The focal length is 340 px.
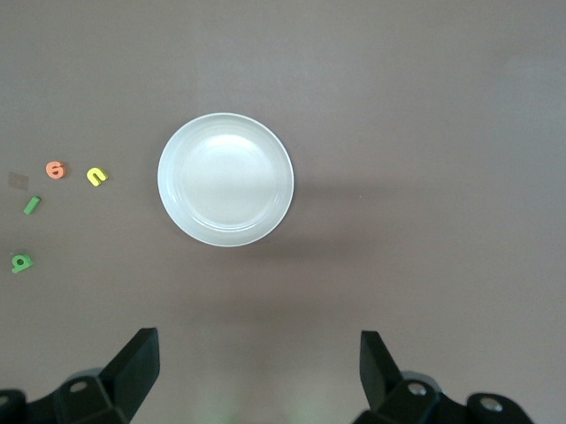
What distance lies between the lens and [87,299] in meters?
0.571

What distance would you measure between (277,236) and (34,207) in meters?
0.381

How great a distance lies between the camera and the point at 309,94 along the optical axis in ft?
1.631

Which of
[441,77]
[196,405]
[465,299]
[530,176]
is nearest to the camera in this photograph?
[441,77]

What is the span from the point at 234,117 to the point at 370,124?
200 mm

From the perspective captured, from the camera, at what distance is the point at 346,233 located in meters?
0.549

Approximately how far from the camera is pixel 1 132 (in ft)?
1.652

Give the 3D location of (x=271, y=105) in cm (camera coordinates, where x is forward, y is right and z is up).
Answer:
(50.0, -2.1, 15.8)

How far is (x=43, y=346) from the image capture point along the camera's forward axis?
0.590 metres

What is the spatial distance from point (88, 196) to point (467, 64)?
0.600 meters

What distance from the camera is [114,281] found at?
56.4 cm

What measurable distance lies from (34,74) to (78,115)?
3.05 inches

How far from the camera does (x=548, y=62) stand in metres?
0.490

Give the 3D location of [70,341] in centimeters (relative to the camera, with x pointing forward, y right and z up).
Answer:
(58.8, -37.3, -22.3)

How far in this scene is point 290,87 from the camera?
1.621 feet

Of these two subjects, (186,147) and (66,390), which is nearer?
(66,390)

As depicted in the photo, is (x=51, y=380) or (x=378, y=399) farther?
(x=51, y=380)

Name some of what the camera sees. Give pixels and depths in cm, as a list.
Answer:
- beige plate (225,178): 52.2 cm
